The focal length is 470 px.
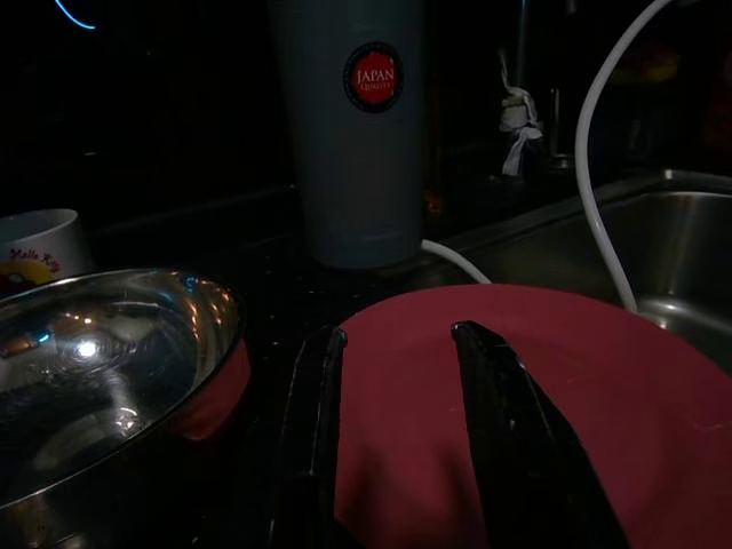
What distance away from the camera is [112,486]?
14.9cm

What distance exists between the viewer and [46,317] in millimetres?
247

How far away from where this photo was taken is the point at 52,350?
24.2 centimetres

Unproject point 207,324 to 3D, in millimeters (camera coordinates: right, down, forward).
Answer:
(-83, 26, 242)

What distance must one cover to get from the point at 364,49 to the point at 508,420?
0.327 metres

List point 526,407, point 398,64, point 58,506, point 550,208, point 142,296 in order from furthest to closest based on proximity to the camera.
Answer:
point 550,208 > point 398,64 > point 142,296 > point 58,506 > point 526,407

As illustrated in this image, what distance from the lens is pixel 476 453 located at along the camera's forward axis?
0.286 ft

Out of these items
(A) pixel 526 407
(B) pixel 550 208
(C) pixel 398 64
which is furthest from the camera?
(B) pixel 550 208

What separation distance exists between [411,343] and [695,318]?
0.547 metres

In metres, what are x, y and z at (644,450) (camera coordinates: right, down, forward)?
(0.130, 0.083, 0.215)

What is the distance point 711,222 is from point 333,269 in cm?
52.2

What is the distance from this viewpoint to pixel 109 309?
0.258 m

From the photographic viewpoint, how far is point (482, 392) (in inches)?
3.40

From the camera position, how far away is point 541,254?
55.0 centimetres

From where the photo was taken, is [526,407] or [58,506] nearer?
[526,407]

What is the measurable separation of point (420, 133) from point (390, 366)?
213 millimetres

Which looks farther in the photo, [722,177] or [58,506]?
[722,177]

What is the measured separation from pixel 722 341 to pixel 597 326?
0.465 metres

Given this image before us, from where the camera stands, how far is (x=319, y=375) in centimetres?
8.6

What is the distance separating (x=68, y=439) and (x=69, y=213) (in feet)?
0.752

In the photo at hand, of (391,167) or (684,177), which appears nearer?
(391,167)

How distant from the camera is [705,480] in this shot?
19.1cm

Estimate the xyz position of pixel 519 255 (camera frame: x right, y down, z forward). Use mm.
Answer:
(176, -21, 534)
